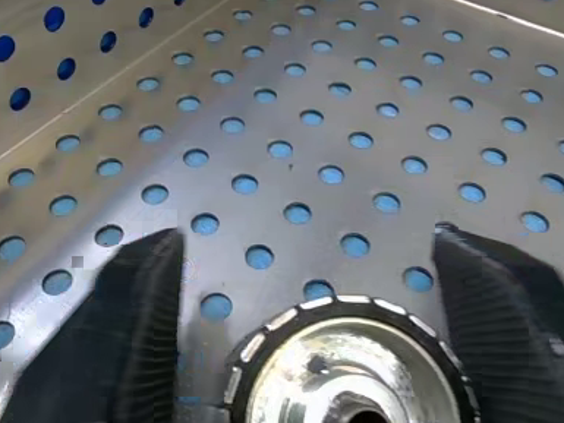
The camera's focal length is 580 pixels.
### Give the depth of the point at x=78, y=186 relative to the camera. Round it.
about 13 cm

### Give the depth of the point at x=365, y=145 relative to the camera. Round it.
about 14 cm

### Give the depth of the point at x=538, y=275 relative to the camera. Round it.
about 9 cm

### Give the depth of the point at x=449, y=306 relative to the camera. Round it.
about 11 cm

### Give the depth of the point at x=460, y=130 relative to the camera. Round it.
about 15 cm

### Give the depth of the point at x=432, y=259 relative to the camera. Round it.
about 12 cm

